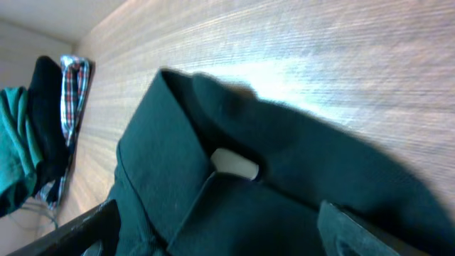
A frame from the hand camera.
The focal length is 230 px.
### Side of the dark cloth at [196, 212] with respect to the end effector: left or right?
Left.

